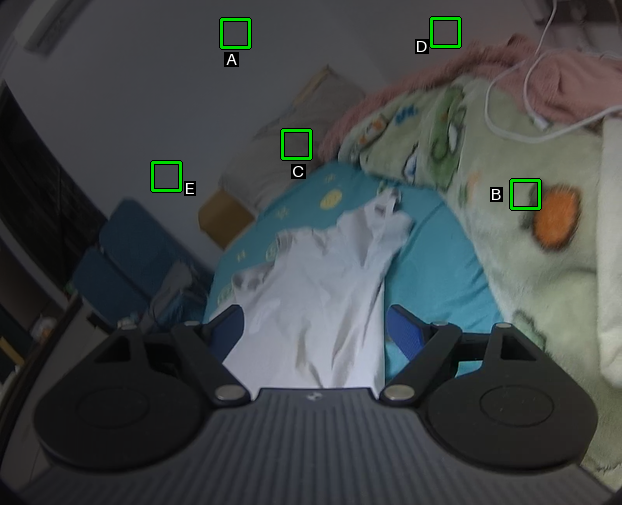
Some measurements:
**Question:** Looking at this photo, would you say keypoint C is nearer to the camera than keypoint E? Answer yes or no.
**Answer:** Yes.

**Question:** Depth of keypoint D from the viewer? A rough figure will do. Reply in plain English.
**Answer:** It's 57 cm away.

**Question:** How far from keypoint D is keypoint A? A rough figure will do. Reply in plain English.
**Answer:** That's roughly 91 cm.

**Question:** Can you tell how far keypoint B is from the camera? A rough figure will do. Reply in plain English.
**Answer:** It's roughly 19 cm from the lens.

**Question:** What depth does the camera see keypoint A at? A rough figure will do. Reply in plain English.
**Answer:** Keypoint A sits about 102 cm away.

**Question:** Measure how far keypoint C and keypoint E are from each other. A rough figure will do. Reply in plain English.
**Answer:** About 68 cm, straight-line.

